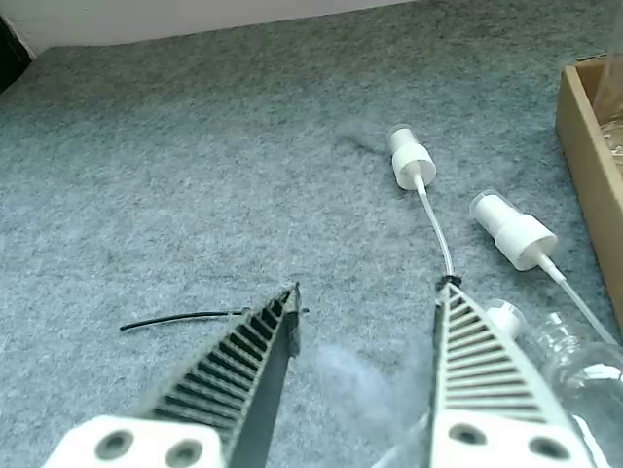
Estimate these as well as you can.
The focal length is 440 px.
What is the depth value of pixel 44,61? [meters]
I'd say 0.496 meters.
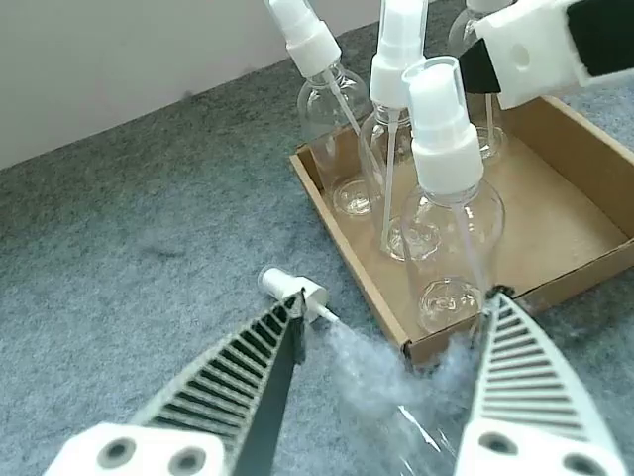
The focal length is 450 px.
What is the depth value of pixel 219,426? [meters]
I'd say 0.085 meters.
